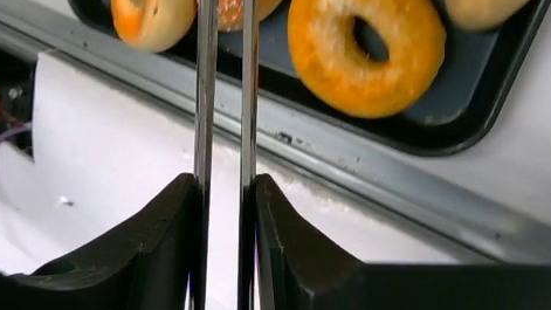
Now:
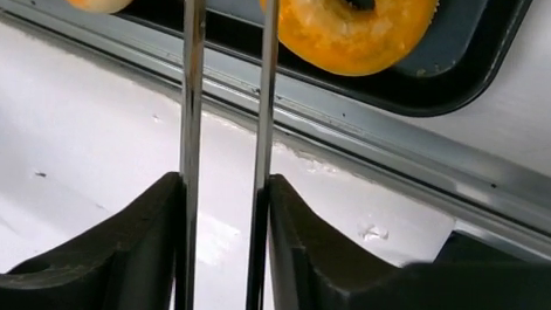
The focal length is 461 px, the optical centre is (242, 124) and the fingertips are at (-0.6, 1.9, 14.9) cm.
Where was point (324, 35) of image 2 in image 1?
[343, 79]
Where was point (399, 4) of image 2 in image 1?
[409, 54]
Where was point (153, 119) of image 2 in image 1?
[182, 154]
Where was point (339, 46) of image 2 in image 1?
[356, 89]
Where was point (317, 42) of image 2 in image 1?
[337, 85]
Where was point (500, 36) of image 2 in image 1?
[497, 87]
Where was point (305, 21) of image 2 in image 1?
[328, 66]
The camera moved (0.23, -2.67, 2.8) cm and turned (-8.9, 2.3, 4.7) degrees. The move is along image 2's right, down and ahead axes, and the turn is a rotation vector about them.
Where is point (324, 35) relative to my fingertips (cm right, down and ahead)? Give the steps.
Same point in image 1: (343, 79)
Lens distortion: small
Corrected for the turn = (343, 79) rotated by (8.9, -2.3, -4.7) degrees = (319, -2)
Parallax in y = -2 - 35 = -37 px
Pixels from centre = -2 - 124 = -126 px
Depth = (focal length · move down - pixels from centre · move ahead) / parallax = (461 · (-2.67) - (-126) · 2.8) / (-37) = (-1230.87 - (-352.8)) / (-37) = -878.07 / (-37) = 23.7 cm
Right of the camera = (x - centre x) · depth / focal length = (324 - 242) · 23.7 / 461 = 4.2 cm
Down from the camera = (y - centre y) · depth / focal length = (35 - 124) · 23.7 / 461 = -4.6 cm
From the fingertips = (right, down, depth) - fingertips = (4.2, -4.6, 23.7) - (-0.6, 1.9, 14.9) = (4.8, -6.5, 8.8) cm
Between the fingers? no
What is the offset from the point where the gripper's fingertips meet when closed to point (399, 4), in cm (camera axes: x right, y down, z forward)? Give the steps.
Same point in image 1: (409, 54)
Lens distortion: small
Corrected for the turn = (409, 54) rotated by (8.9, -2.3, -4.7) degrees = (385, -33)
Parallax in y = -33 - 4 = -37 px
Pixels from centre = -33 - 124 = -157 px
Depth = (focal length · move down - pixels from centre · move ahead) / parallax = (461 · (-2.67) - (-157) · 2.8) / (-37) = (-1230.87 - (-439.6)) / (-37) = -791.27 / (-37) = 21.4 cm
Right of the camera = (x - centre x) · depth / focal length = (399 - 242) · 21.4 / 461 = 7.3 cm
Down from the camera = (y - centre y) · depth / focal length = (4 - 124) · 21.4 / 461 = -5.6 cm
From the fingertips = (right, down, depth) - fingertips = (7.3, -5.6, 21.4) - (-0.6, 1.9, 14.9) = (7.9, -7.5, 6.5) cm
Between the fingers? no
